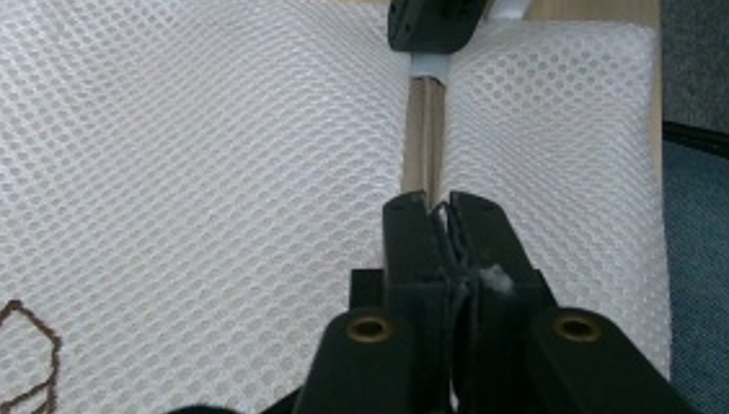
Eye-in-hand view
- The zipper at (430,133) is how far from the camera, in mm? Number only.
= 172
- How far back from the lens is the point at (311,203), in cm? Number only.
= 16.4
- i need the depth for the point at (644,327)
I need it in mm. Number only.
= 153
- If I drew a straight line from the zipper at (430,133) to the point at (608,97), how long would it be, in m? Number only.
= 0.057
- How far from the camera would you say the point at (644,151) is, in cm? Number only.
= 17.2
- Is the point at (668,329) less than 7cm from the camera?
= no
